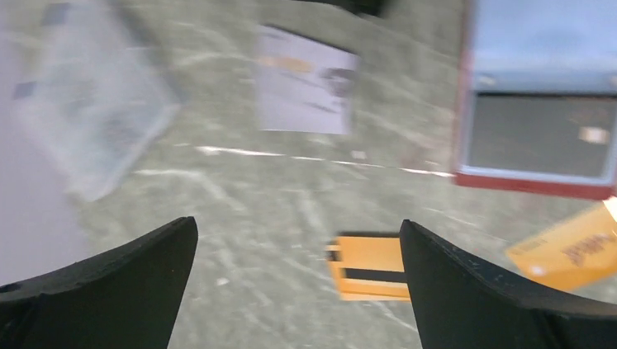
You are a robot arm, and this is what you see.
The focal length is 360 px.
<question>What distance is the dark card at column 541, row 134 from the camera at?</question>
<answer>~0.246 m</answer>
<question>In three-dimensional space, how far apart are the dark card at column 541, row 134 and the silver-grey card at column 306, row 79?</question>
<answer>~0.181 m</answer>
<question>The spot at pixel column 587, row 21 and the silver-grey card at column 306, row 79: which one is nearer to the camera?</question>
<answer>the spot at pixel column 587, row 21</answer>
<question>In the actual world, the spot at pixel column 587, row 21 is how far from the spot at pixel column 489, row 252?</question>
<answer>~0.178 m</answer>
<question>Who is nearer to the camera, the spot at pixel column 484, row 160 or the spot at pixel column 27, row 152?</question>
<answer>the spot at pixel column 484, row 160</answer>
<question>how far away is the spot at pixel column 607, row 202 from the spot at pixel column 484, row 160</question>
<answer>~0.086 m</answer>
